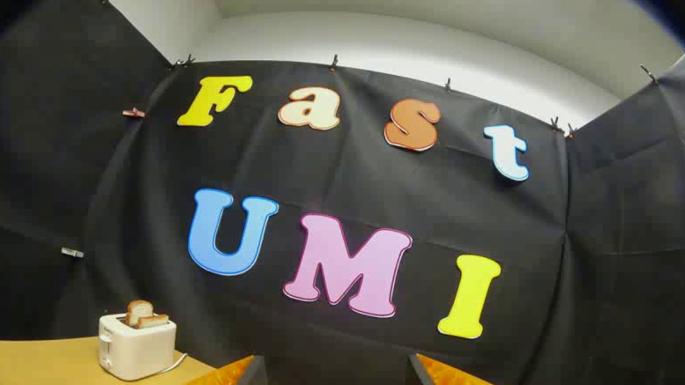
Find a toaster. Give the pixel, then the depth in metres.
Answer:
(134, 346), 0.434 metres

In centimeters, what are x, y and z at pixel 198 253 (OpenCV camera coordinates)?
(-48.5, 21.6, 86.7)

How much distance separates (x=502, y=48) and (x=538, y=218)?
1236 millimetres

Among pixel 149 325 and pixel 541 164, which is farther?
pixel 541 164

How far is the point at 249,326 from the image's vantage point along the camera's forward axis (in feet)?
2.50

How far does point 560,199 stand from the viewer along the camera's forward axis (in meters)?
0.87

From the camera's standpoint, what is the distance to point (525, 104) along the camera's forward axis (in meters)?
1.13

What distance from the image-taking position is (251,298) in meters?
0.80

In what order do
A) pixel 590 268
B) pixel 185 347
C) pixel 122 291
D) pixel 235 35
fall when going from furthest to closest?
pixel 235 35 → pixel 122 291 → pixel 185 347 → pixel 590 268

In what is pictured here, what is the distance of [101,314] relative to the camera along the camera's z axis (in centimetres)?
78.9

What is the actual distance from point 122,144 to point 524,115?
72.66 inches

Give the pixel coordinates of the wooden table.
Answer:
(35, 380)

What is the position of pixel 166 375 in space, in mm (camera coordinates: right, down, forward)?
(-485, 531, 509)

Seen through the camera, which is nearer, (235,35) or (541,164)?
(541,164)

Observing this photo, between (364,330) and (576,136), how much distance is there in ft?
4.07

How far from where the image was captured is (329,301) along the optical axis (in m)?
0.78

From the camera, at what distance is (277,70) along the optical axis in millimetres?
1192

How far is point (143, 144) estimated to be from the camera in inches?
43.04

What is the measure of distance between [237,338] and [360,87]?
3.755 ft
